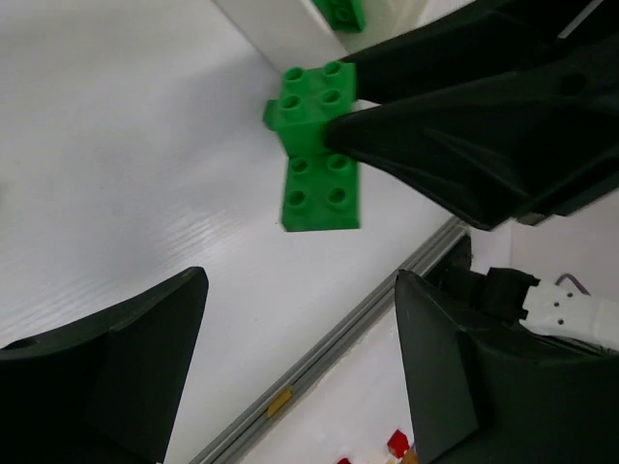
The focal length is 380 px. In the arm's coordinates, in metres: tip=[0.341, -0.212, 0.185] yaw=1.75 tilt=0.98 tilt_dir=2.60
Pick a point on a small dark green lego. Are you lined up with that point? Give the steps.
Small dark green lego: at (321, 192)
Going straight down, the gripper lands at: (136, 223)
Error right in the image ≈ 0.013 m
Error up in the image ≈ 0.032 m
Image right, in the arm's axes = (cos(yaw), sin(yaw)) = (cos(1.75), sin(1.75)) = (-0.178, 0.984)
Image up, in the arm's axes = (-sin(yaw), cos(yaw)) = (-0.984, -0.178)
Move = error right * image right + error up * image up = 0.013 * (-0.178, 0.984) + 0.032 * (-0.984, -0.178) = (-0.034, 0.007) m
Goal = tip + move = (0.341, -0.212) + (-0.034, 0.007) = (0.307, -0.205) m
Distance to move = sqrt((-0.034)^2 + 0.007^2) = 0.035 m
Lined up (within 0.02 m)? 0.035 >= 0.02, so no
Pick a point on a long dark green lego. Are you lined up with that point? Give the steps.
Long dark green lego: at (314, 96)
Going straight down, the gripper lands at: (136, 223)
Error right in the image ≈ 0.016 m
Error up in the image ≈ 0.070 m
Image right, in the arm's axes = (cos(yaw), sin(yaw)) = (cos(1.75), sin(1.75)) = (-0.178, 0.984)
Image up, in the arm's axes = (-sin(yaw), cos(yaw)) = (-0.984, -0.178)
Move = error right * image right + error up * image up = 0.016 * (-0.178, 0.984) + 0.070 * (-0.984, -0.178) = (-0.072, 0.003) m
Goal = tip + move = (0.341, -0.212) + (-0.072, 0.003) = (0.269, -0.209) m
Distance to move = sqrt((-0.072)^2 + 0.003^2) = 0.072 m
Lined up (within 0.02 m)? 0.072 >= 0.02, so no
